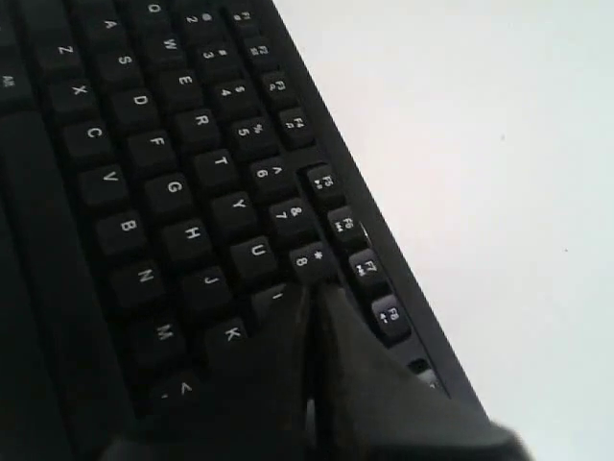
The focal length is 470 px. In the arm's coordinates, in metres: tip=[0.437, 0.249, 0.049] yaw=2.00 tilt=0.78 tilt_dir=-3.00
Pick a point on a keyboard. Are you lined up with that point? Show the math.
Keyboard: at (182, 181)
Where the gripper would land if lowered straight down: (274, 357)
Gap right in the image ≈ -0.036 m
Gap up in the image ≈ 0.061 m
Image right, in the arm's axes = (cos(yaw), sin(yaw)) = (cos(2.00), sin(2.00)) = (-0.416, 0.909)
Image up, in the arm's axes = (-sin(yaw), cos(yaw)) = (-0.909, -0.416)
Move = gap right · image right + gap up · image up = -0.036 · (-0.416, 0.909) + 0.061 · (-0.909, -0.416) = (-0.040, -0.058) m
New position = tip + move = (0.437, 0.249) + (-0.040, -0.058) = (0.397, 0.191) m
Distance to move = √((-0.040)² + (-0.058)²) = 0.070 m
Lined up (within 0.02 m)? 0.070 ≥ 0.02, so no
